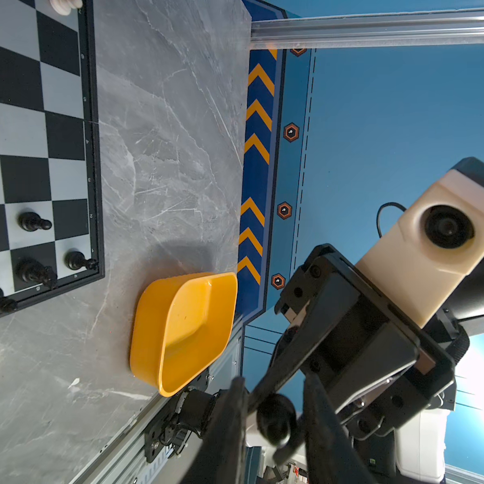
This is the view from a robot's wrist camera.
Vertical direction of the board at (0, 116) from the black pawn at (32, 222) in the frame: up
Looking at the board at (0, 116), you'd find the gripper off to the right in this shot.
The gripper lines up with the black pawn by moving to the left.
